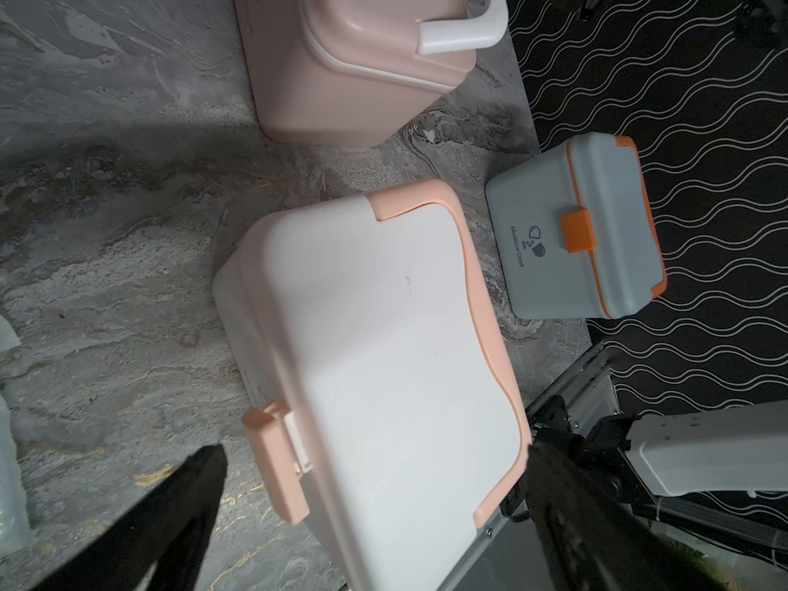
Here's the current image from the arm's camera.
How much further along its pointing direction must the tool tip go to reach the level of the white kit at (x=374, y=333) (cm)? 8.6
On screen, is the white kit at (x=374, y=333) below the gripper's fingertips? no
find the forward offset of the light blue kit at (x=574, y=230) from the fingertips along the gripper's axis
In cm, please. 32.2
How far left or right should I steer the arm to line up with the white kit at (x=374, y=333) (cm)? left: 0.3
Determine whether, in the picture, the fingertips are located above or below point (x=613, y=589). above
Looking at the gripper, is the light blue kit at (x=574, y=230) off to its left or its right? right
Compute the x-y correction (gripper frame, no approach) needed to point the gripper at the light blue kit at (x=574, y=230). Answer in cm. right: 23.7, down: 4.2
